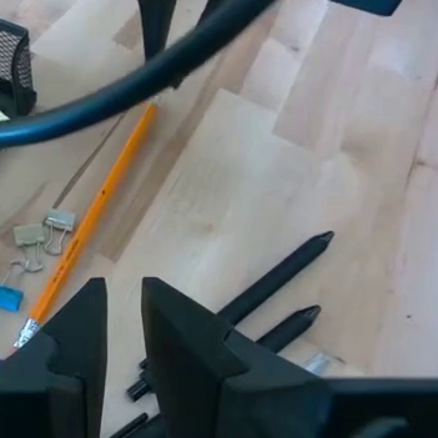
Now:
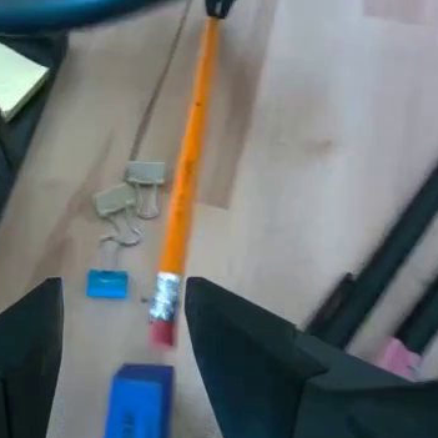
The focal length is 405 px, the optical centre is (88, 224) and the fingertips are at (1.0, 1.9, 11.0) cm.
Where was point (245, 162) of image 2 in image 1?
[140, 229]
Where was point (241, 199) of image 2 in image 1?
[127, 257]
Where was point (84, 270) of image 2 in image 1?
out of view
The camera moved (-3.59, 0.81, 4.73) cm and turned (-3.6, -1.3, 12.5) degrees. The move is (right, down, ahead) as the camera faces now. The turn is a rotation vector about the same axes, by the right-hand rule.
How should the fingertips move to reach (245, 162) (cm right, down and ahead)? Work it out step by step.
In image 1: (140, 229)
Lens distortion: small
Corrected for the turn = (140, 229) rotated by (3.6, 1.3, -12.5) degrees = (146, 191)
Disparity in x = 146 - 245 = -99 px
Pixels from centre = 146 - 88 = 58 px
Depth = (focal length * move right - pixels from centre * move ahead) / disparity = (405 * (-3.59) - 58 * 4.73) / (-99) = (-1453.95 - 274.34) / (-99) = -1728.29 / (-99) = 17.5 cm
Right of the camera = (x - centre x) * depth / focal length = (245 - 88) * 17.5 / 405 = 6.8 cm
Down from the camera = (y - centre y) * depth / focal length = (162 - 224) * 17.5 / 405 = -2.7 cm
Offset = (right, down, depth) - fingertips = (6.8, -2.7, 17.5) - (1.0, 1.9, 11.0) = (5.8, -4.6, 6.5) cm
Between the fingers? no
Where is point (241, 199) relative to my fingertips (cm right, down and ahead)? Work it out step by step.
In image 1: (127, 257)
Lens distortion: small
Corrected for the turn = (127, 257) rotated by (3.6, 1.3, -12.5) degrees = (140, 222)
Disparity in x = 140 - 241 = -101 px
Pixels from centre = 140 - 88 = 52 px
Depth = (focal length * move right - pixels from centre * move ahead) / disparity = (405 * (-3.59) - 52 * 4.73) / (-101) = (-1453.95 - 245.96) / (-101) = -1699.91 / (-101) = 16.8 cm
Right of the camera = (x - centre x) * depth / focal length = (241 - 88) * 16.8 / 405 = 6.3 cm
Down from the camera = (y - centre y) * depth / focal length = (199 - 224) * 16.8 / 405 = -1.0 cm
Offset = (right, down, depth) - fingertips = (6.3, -1.0, 16.8) - (1.0, 1.9, 11.0) = (5.3, -2.9, 5.8) cm
Between the fingers? no
